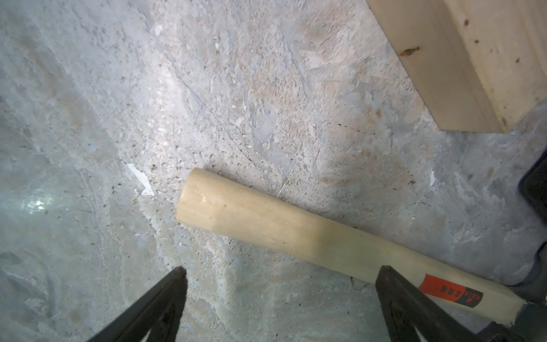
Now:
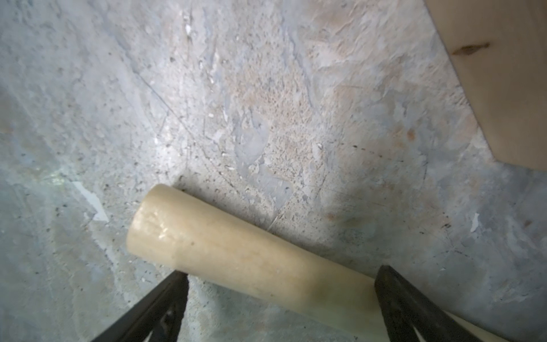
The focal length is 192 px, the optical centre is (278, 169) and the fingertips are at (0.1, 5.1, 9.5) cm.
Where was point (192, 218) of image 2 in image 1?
[223, 188]
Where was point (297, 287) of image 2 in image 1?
[302, 234]
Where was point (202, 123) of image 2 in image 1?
[227, 113]
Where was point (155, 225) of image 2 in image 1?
[197, 194]
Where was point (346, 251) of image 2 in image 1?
[339, 208]
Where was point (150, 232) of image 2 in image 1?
[195, 200]
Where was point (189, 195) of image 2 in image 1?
[217, 170]
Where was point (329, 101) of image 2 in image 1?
[318, 92]
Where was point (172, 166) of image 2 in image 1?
[204, 147]
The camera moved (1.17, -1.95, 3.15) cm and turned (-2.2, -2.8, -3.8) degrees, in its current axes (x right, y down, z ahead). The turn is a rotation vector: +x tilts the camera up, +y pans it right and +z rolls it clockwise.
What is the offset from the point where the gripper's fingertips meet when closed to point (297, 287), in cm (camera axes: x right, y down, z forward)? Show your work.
In image 1: (302, 234)
Lens distortion: small
Corrected for the turn = (302, 234) rotated by (2.2, 2.8, 3.8) degrees = (307, 228)
Parallax in y = 228 - 287 = -59 px
Pixels from centre = 228 - 169 = 59 px
Depth = (focal length * move down - pixels from centre * move ahead) / parallax = (192 * (-1.95) - 59 * 3.15) / (-59) = (-374.4 - 185.85) / (-59) = -560.25 / (-59) = 9.5 cm
Right of the camera ≈ 1.0 cm
Down from the camera ≈ 5.4 cm
From the fingertips = (right, down, depth) - fingertips = (1.0, 5.4, 9.5) - (0.1, 5.1, 9.5) = (0.9, 0.3, 0.0) cm
Is that point where the fingertips would close? yes
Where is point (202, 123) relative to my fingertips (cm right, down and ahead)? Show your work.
In image 1: (227, 113)
Lens distortion: small
Corrected for the turn = (227, 113) rotated by (2.2, 2.8, 3.8) degrees = (240, 103)
Parallax in x = 240 - 202 = 38 px
Pixels from centre = 240 - 278 = -38 px
Depth = (focal length * move right - pixels from centre * move ahead) / parallax = (192 * 1.17 - (-38) * 3.15) / 38 = (224.64 - (-119.7)) / 38 = 344.34 / 38 = 9.1 cm
Right of the camera ≈ -3.6 cm
Down from the camera ≈ -2.0 cm
From the fingertips = (right, down, depth) - fingertips = (-3.6, -2.0, 9.1) - (0.1, 5.1, 9.5) = (-3.7, -7.1, -0.4) cm
Is that point where the fingertips would close? no
